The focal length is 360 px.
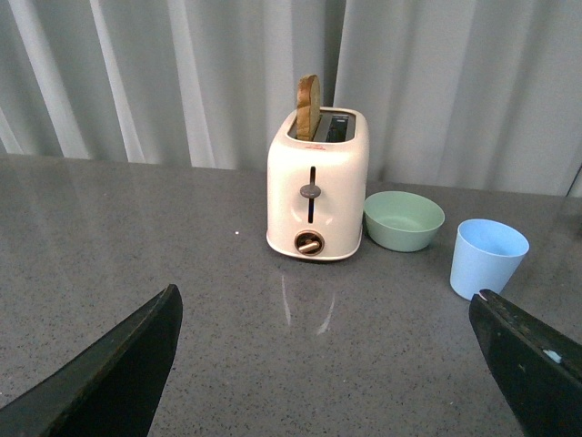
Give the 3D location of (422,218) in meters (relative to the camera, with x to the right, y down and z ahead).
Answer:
(0.211, -0.007, 0.580)

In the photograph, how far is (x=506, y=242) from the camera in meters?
0.446

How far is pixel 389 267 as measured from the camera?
1.647 feet

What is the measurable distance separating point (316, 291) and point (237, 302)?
98 mm

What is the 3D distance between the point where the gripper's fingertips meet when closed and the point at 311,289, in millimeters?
364

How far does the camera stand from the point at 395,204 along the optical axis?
0.600 metres

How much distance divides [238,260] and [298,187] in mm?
146

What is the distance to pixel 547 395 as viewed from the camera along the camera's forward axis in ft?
0.243

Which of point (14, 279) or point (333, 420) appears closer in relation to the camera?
point (333, 420)

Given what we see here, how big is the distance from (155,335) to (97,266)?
1.569 feet

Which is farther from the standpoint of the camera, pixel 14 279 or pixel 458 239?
pixel 14 279

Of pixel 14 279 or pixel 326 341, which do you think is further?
pixel 14 279

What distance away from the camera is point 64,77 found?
28.25 inches

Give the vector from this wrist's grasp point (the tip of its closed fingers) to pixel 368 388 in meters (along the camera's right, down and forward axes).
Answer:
(0.066, 0.136, 0.242)

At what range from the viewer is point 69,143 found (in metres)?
0.806

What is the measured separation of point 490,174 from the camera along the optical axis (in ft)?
2.360

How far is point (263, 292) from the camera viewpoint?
1.495ft

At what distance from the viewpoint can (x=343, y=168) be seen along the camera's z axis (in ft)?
1.392

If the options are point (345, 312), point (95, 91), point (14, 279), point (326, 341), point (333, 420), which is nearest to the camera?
point (333, 420)

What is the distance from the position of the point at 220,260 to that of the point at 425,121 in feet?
1.463

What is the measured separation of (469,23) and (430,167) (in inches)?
9.89

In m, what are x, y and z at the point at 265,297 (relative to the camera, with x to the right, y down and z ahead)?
(-0.032, 0.091, 0.448)

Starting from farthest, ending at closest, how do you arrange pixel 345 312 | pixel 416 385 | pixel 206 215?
pixel 206 215, pixel 345 312, pixel 416 385

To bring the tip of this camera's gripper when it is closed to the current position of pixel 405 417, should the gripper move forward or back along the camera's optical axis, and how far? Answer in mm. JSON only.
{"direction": "forward", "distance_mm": 218}

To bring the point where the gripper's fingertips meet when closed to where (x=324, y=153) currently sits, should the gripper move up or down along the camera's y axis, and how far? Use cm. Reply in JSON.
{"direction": "up", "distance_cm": 10.3}

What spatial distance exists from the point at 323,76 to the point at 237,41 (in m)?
0.171

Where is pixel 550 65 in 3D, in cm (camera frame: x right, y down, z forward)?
(43.0, -26.2, 59.4)
